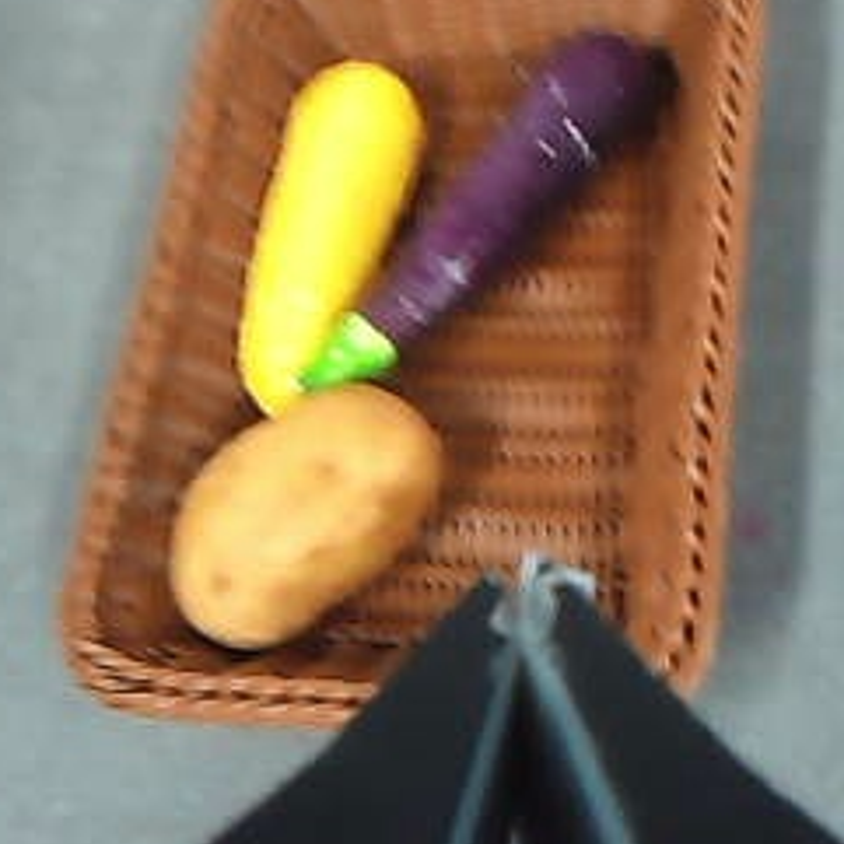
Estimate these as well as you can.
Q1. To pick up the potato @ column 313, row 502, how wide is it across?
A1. 2.2 in

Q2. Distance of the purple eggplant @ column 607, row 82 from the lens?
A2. 20.9 in

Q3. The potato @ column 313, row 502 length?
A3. 3.5 in

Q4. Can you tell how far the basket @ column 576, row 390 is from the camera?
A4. 20.7 in

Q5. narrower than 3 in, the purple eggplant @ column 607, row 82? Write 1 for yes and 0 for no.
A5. 1

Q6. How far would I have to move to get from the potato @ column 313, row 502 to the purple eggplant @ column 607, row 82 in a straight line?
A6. 6.9 in

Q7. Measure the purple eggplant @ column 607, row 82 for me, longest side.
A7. 6.6 in

